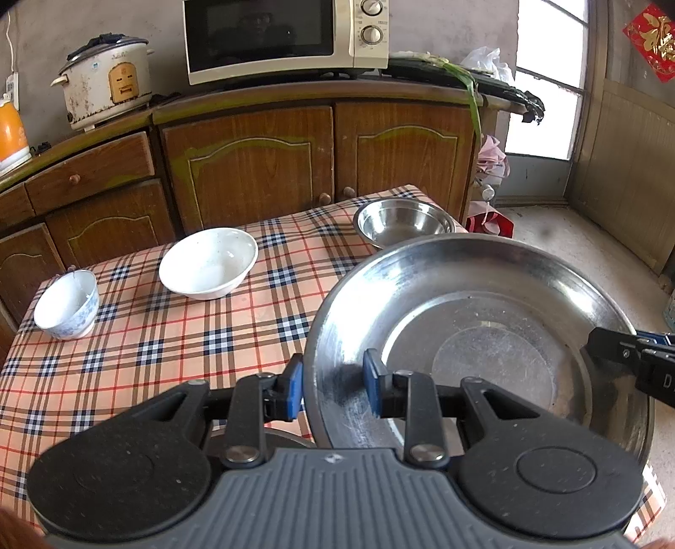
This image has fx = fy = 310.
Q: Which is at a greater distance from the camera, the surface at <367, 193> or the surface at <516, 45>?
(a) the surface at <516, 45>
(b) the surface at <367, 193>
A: a
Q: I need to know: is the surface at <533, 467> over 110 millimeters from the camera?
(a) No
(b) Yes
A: a
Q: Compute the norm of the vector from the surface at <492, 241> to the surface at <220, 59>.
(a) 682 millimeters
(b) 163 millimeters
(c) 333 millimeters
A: a
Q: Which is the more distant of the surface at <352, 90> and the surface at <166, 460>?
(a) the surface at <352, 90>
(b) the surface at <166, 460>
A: a
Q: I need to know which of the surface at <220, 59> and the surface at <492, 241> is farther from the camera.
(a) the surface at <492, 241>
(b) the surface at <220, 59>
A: b
